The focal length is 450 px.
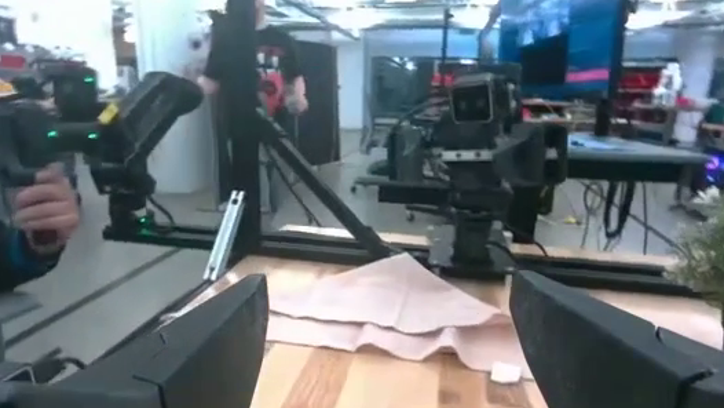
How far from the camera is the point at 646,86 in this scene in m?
4.029

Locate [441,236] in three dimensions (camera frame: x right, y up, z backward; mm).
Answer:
(135, -56, -772)

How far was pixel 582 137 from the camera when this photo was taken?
1.120 m

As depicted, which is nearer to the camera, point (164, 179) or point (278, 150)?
point (278, 150)

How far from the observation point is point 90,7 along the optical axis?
389.6 centimetres

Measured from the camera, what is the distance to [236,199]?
70.0 centimetres

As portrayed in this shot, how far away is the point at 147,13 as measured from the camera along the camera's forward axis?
11.821 ft

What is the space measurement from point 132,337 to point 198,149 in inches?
144.59

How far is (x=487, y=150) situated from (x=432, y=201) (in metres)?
0.587

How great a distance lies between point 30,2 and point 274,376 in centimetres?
473.9

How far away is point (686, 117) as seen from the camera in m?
4.025

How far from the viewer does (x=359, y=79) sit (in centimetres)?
404.6

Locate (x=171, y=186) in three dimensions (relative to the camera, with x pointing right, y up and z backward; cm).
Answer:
(-172.0, 15.4, -396.0)

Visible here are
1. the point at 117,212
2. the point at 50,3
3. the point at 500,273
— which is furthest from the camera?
the point at 50,3

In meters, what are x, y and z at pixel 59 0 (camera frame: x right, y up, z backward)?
(-2.663, 1.788, -3.830)

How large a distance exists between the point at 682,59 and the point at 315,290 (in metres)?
4.623

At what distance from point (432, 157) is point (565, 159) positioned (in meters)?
0.131

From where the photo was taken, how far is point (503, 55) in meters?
1.414

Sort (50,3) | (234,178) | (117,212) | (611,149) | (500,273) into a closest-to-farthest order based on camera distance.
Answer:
1. (500,273)
2. (234,178)
3. (117,212)
4. (611,149)
5. (50,3)

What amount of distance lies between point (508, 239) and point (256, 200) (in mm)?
443

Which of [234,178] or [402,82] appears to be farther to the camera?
[402,82]

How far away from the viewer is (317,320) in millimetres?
526

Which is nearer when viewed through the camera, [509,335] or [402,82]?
[509,335]
